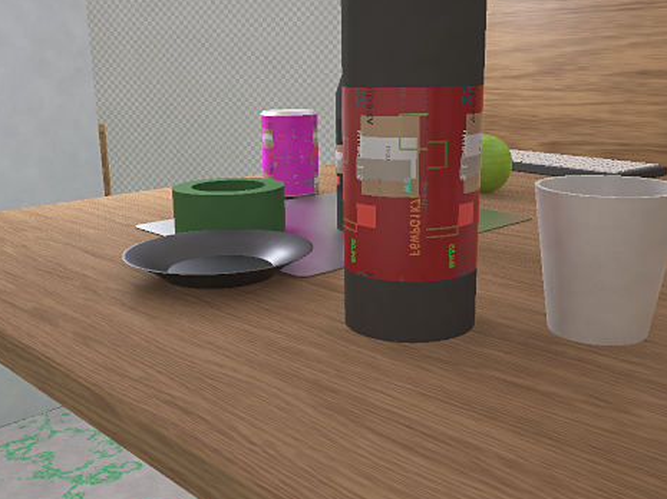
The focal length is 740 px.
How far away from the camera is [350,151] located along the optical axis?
0.45 meters

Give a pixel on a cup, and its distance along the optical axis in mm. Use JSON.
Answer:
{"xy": [604, 253], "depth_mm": 428}

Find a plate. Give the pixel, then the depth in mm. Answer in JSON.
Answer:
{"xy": [218, 257], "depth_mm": 651}

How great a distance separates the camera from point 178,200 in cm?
72.9

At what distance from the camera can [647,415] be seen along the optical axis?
1.178 ft

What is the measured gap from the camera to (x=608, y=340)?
1.467 feet

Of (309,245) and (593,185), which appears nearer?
(593,185)

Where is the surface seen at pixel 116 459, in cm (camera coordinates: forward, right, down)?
(203.5, -60.2, 58.4)

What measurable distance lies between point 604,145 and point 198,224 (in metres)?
0.79

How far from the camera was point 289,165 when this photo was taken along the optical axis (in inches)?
37.24

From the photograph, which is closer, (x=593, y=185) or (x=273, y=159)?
(x=593, y=185)

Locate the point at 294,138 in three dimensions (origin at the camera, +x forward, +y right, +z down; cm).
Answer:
(93.9, -4.9, -14.1)

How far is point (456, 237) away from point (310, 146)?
529 millimetres

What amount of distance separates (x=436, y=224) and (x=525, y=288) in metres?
0.16

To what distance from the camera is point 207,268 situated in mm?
614

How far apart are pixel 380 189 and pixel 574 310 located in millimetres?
140

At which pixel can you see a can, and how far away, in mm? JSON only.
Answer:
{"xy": [291, 149], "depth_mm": 941}

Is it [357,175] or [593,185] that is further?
[593,185]

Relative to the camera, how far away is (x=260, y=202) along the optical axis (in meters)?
0.72

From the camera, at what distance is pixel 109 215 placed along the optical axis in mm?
873
